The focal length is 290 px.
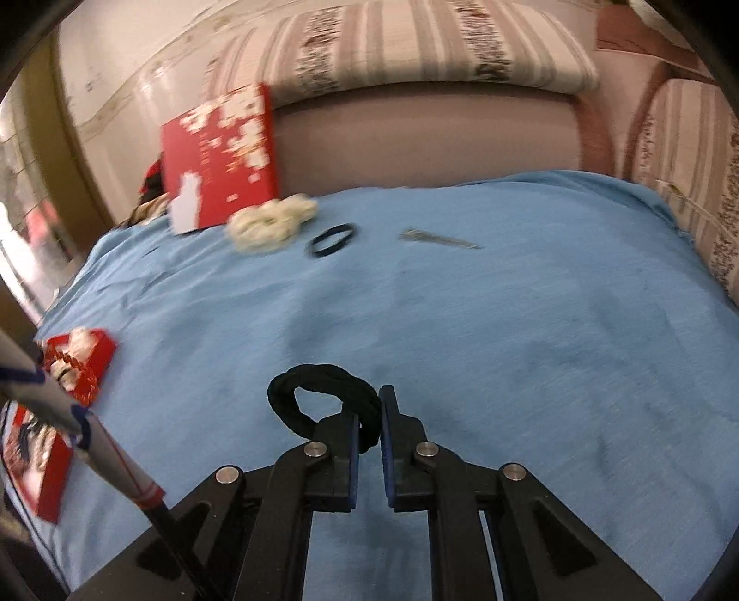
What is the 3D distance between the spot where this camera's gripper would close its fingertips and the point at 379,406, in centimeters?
2.0

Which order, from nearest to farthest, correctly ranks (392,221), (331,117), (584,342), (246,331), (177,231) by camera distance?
(584,342), (246,331), (392,221), (331,117), (177,231)

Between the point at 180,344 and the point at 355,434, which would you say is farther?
the point at 180,344

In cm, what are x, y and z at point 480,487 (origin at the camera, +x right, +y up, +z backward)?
(3.3, -4.8, -6.6)

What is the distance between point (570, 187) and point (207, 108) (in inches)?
24.22

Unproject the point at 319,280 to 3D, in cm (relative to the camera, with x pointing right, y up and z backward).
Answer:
(-4.2, 3.5, -26.0)

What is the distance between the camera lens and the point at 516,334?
186mm

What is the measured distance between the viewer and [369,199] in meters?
0.390

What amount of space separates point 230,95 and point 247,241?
272 millimetres

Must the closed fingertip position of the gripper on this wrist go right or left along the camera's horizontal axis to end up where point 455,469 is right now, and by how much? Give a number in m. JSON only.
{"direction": "right", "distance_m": 0.024}

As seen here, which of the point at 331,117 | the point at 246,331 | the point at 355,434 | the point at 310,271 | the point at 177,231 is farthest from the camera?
the point at 177,231

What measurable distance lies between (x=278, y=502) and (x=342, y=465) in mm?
23

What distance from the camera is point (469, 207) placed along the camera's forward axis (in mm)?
327

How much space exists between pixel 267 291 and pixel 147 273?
0.956 feet

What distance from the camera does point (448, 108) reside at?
0.351 m

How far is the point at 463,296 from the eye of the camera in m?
0.222

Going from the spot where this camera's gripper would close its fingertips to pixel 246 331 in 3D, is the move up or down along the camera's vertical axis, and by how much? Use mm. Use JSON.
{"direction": "up", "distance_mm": 26}

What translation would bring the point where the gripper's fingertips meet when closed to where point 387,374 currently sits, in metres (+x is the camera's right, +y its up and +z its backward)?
(0.014, -0.001, -0.057)

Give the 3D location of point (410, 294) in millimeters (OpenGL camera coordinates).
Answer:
(38, 20, -233)

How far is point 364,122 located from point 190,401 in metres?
0.459

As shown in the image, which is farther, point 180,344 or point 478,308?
point 180,344

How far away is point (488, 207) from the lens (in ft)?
1.056

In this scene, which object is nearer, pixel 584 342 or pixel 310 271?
pixel 584 342

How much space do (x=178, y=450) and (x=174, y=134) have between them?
0.516 metres

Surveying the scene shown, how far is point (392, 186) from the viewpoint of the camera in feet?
1.466

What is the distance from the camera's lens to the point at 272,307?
0.248 meters

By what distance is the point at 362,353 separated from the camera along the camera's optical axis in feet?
0.660
